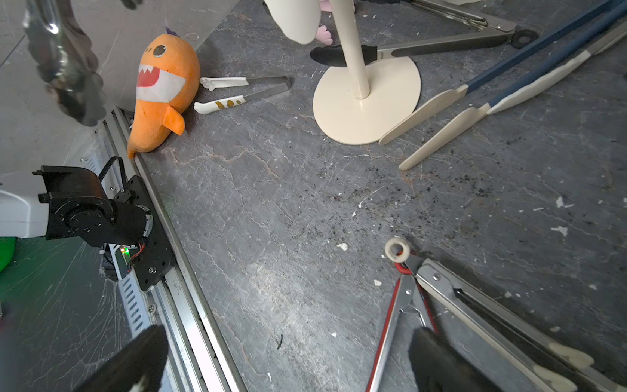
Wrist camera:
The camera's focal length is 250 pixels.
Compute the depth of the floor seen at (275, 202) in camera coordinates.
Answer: I'd estimate 0.349 metres.
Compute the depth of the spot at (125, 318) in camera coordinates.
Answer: I'd estimate 0.374 metres.
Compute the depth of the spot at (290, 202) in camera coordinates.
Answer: I'd estimate 0.341 metres.
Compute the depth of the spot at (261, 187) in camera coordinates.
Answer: I'd estimate 0.362 metres.
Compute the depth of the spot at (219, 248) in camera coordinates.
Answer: I'd estimate 0.358 metres.
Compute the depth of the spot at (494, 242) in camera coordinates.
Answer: I'd estimate 0.261 metres.
